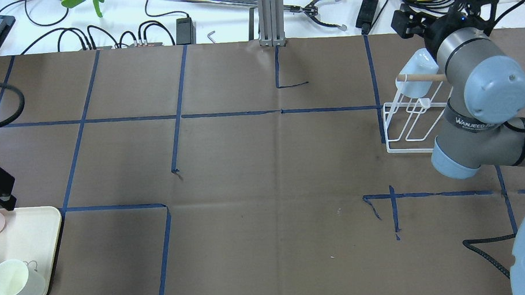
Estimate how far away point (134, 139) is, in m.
0.978
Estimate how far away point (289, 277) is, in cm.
81.1
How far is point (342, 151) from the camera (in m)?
0.931
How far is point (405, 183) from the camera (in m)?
0.887
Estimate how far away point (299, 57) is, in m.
1.048
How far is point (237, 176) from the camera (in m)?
0.915
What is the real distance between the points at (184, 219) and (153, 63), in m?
0.470
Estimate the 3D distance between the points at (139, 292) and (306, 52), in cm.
71.9
